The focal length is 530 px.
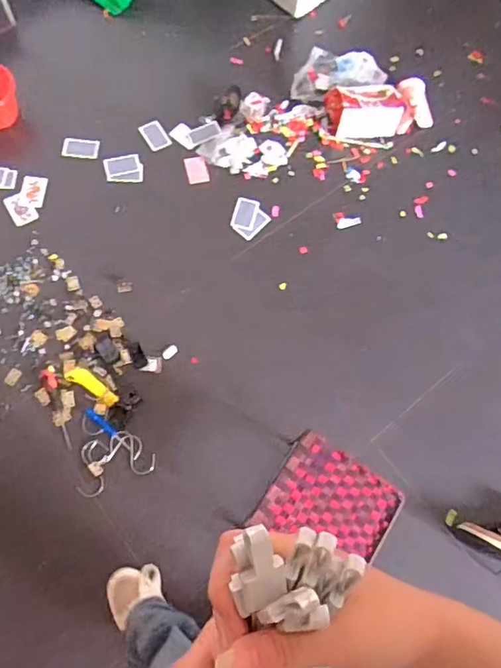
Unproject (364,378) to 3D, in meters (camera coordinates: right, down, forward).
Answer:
(0.283, 0.109, 1.319)

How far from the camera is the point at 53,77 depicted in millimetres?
1586

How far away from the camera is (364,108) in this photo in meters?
1.446

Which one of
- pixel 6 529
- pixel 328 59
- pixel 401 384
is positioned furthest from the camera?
pixel 328 59

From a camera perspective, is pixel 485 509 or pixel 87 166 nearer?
pixel 485 509

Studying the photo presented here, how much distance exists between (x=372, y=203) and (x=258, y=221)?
32.1 centimetres

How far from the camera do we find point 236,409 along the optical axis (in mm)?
1297

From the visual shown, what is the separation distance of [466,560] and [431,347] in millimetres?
506

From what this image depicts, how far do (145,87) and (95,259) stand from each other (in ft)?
1.920

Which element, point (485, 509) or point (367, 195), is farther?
point (367, 195)

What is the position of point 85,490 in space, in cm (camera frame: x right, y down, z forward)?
(-37.2, 35.2, 120.2)

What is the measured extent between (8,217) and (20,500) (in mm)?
711

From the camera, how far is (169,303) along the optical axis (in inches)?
52.89

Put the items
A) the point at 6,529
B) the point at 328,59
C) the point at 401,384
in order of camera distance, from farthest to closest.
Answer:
the point at 328,59
the point at 401,384
the point at 6,529

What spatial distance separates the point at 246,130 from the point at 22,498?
1.109 metres

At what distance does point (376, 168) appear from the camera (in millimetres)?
1481

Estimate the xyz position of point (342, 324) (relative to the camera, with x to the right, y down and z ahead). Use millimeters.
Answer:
(236, -25, 1358)

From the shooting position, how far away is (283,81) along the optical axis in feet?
5.094

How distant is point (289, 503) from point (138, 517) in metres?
0.382

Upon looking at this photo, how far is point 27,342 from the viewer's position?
50.41 inches

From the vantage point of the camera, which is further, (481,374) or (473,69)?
(473,69)

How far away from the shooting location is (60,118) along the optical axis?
1.499 metres

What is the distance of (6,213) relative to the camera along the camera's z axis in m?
1.388
